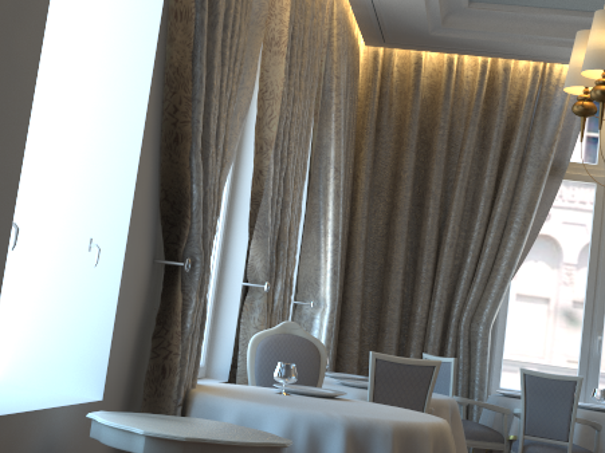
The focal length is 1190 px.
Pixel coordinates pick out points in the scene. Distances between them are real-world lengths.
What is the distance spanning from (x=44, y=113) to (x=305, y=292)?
17.6 feet

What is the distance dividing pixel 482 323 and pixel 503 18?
2883 millimetres

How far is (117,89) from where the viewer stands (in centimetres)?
559

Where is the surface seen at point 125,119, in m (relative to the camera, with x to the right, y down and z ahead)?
(-0.83, -0.50, 5.57)

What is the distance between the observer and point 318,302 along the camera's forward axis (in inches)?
422

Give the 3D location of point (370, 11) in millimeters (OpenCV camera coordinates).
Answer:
(616, -1938, 10612)

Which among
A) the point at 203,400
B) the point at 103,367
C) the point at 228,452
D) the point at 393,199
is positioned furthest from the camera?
the point at 393,199

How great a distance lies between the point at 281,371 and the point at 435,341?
5212 mm

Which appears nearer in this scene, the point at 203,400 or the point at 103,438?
the point at 103,438

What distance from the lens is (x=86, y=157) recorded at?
18.3 ft

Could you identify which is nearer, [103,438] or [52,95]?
[103,438]

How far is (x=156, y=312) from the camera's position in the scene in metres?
6.18

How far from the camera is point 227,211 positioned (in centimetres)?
831

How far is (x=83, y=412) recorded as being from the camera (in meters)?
5.21

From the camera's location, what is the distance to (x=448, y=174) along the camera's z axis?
11.9 meters

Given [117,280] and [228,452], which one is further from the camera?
[117,280]

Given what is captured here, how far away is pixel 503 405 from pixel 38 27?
6.91 m

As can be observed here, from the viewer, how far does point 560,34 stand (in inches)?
429

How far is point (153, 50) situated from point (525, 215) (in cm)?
656

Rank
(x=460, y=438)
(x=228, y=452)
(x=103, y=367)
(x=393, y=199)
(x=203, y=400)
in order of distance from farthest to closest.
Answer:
(x=393, y=199), (x=460, y=438), (x=203, y=400), (x=103, y=367), (x=228, y=452)

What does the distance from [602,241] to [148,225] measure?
7.11 m

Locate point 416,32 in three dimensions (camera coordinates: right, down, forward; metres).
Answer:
(1.08, -1.83, 11.17)

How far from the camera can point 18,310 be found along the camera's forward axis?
18.2 ft
